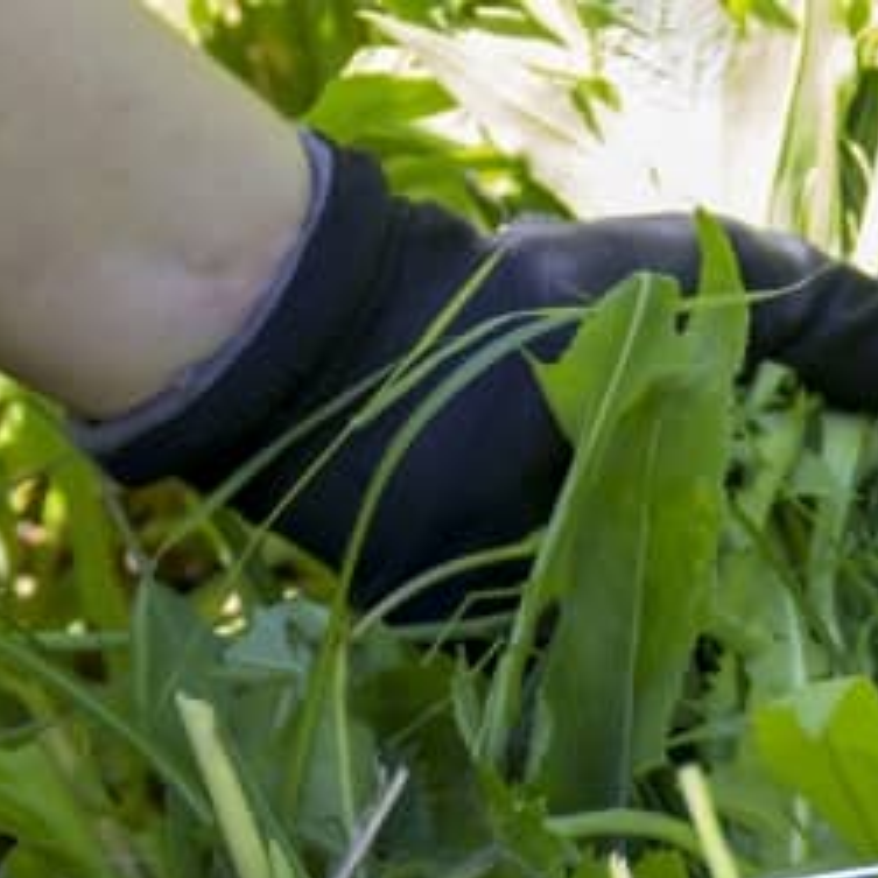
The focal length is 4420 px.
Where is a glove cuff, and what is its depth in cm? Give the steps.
Position in the image: (264, 341)
Edges: (131, 484), (386, 180)
Span in pixels = √((386 − 131)² + (484 − 180)²) = 397 px
True span ≈ 8.8 cm
Depth = focal length × true span / span in pixels = 4420 × 8.8 / 397 = 98.0 cm
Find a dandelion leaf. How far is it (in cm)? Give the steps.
Position in the image: (634, 522)
Edges: (578, 809), (704, 229)
Span in pixels = √((704 − 578)² + (809 − 229)²) = 594 px
True span ≈ 12.1 cm
Depth = focal length × true span / span in pixels = 4420 × 12.1 / 594 = 90.0 cm
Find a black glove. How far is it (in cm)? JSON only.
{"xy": [498, 411], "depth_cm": 96.9}
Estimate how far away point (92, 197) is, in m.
0.960
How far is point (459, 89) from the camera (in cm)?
102.9
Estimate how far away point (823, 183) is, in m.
1.027
